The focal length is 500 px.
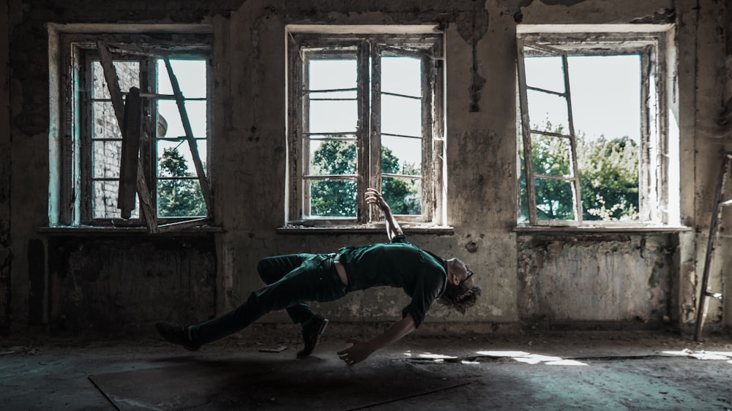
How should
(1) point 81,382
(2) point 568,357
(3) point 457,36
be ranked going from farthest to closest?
(3) point 457,36, (2) point 568,357, (1) point 81,382

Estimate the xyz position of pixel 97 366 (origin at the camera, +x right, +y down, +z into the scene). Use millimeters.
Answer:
(-1724, 1037, 3188)

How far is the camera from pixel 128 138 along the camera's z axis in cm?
313

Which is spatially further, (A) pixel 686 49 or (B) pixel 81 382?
(A) pixel 686 49

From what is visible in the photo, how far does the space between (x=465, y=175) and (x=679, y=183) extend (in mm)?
1778

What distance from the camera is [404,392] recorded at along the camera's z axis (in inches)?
105

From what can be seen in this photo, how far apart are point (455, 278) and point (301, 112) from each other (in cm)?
207

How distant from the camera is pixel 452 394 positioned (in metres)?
2.65

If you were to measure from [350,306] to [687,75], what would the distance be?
134 inches

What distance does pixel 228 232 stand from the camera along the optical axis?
4.07 metres

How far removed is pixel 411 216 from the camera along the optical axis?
14.3 feet

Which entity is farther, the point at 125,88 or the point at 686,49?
the point at 125,88

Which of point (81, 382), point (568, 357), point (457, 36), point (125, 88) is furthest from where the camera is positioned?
point (125, 88)

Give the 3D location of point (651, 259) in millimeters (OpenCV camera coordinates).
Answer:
(2392, 451, 4160)

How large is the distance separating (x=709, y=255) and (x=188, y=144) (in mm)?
4321

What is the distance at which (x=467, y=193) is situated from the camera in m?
4.11

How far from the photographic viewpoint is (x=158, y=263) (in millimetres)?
4098

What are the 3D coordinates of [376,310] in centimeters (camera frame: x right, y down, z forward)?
(9, 86, 408)

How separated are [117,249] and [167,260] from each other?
0.42m

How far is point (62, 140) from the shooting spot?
4.24 metres

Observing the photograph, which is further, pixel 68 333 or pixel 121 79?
pixel 121 79

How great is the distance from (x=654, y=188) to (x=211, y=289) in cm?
391

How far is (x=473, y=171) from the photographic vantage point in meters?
4.12
